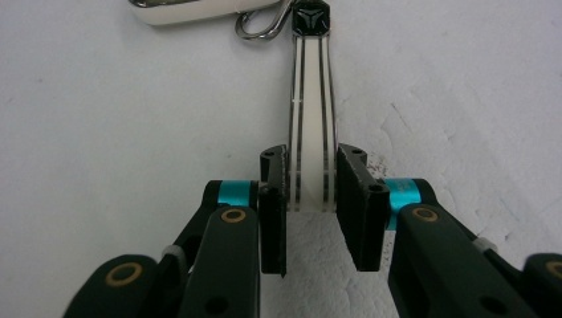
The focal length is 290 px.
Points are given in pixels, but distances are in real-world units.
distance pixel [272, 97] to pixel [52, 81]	10.0 centimeters
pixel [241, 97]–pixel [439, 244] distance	9.3 centimeters
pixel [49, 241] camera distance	11.3 centimeters
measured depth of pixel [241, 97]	12.4 centimeters
